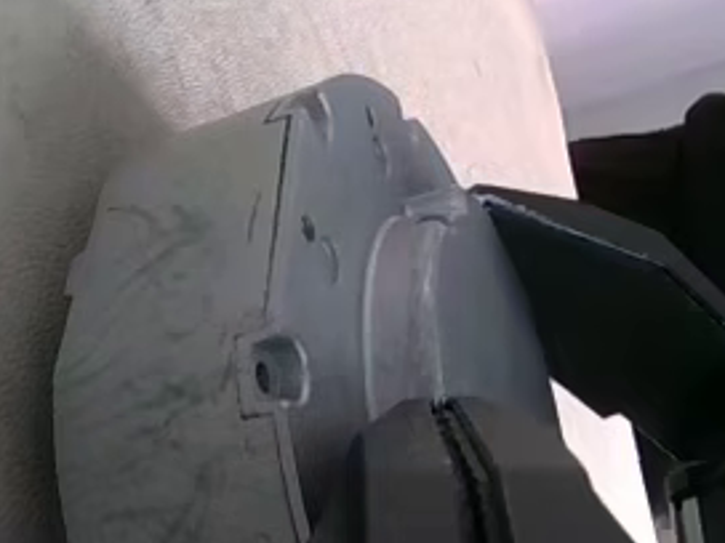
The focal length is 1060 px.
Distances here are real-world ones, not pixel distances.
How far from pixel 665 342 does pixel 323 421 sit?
0.261 ft

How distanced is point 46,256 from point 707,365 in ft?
0.334

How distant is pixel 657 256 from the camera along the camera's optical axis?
157mm

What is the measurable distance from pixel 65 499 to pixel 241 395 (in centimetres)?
2.3

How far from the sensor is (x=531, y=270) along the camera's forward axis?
6.13 inches

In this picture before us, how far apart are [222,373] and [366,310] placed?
22 mm

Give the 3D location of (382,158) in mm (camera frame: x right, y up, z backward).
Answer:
(2, 14, -134)

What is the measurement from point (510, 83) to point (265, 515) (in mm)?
514

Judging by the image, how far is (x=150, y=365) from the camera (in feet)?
0.333

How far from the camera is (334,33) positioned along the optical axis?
250 mm

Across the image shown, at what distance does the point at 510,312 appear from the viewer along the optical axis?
0.150 metres

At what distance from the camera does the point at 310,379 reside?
9.9cm

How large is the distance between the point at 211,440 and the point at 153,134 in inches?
2.79

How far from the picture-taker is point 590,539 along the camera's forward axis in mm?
72

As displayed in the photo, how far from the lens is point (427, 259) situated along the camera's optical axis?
126mm

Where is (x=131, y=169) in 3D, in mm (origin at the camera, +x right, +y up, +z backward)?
(-27, 12, -122)

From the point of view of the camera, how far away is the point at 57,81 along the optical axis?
134mm

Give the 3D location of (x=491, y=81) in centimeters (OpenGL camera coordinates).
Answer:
(6.1, 9.1, -51.5)

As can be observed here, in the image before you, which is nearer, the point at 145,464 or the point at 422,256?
the point at 145,464
